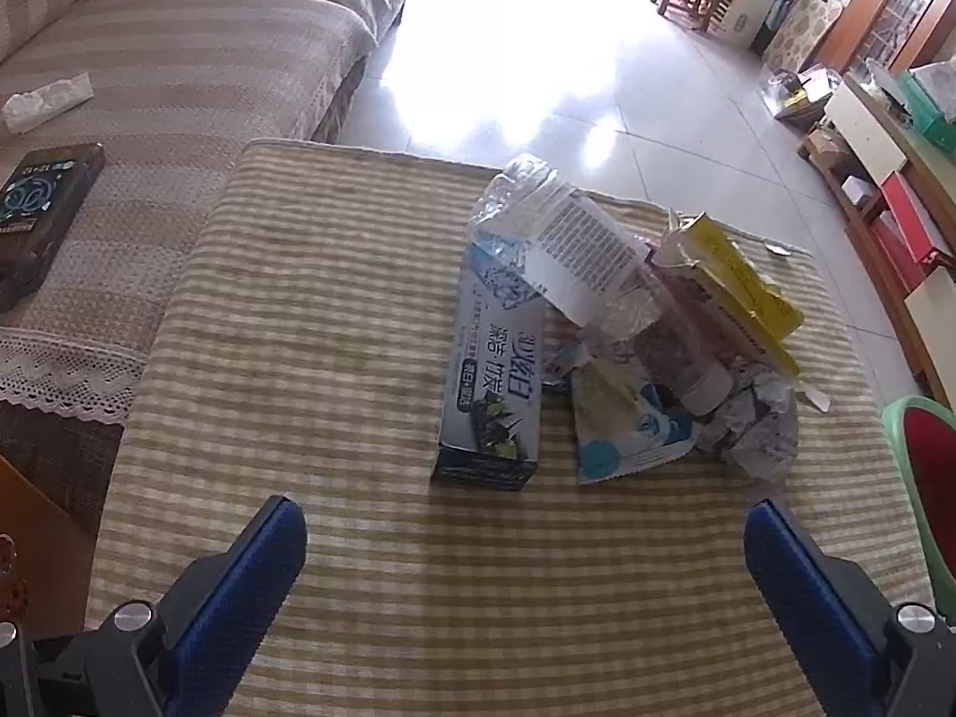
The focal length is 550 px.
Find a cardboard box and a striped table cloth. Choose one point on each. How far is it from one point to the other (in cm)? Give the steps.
Cardboard box: pixel (488, 442), depth: about 24.9 cm
Striped table cloth: pixel (548, 694), depth: about 21.9 cm
Difference across the image: about 12.1 cm
Depth difference = 24.9 - 21.9 = 3.0 cm
Distance = sqrt(difference across the image^2 + depth difference^2) = sqrt(12.1^2 + 3.0^2) = 12.5 cm
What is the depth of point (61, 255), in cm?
32.4
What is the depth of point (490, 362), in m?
0.275
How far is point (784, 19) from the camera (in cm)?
240.7
